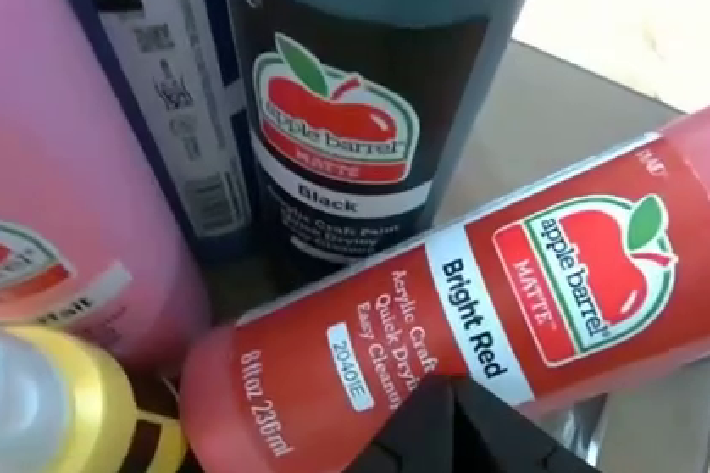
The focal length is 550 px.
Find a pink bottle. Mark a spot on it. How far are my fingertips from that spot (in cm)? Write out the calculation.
Where the fingertips would meet: pixel (452, 396), depth ≈ 10.9 cm
Pink bottle: pixel (648, 260), depth ≈ 10.1 cm
Forward = object depth − fingertip depth = 10.1 − 10.9 = -0.8 cm
Right of the fingertips ≈ 3.5 cm
Down from the fingertips ≈ -2.6 cm
Straight-line distance = √(forward² + right² + down²) = √((-0.8)² + 3.5² + (-2.6)²) = 4.4 cm
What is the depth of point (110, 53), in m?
0.097
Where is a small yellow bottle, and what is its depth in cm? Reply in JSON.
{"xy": [12, 429], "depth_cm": 7.4}
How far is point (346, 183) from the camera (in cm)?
11.2
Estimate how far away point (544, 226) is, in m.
0.107
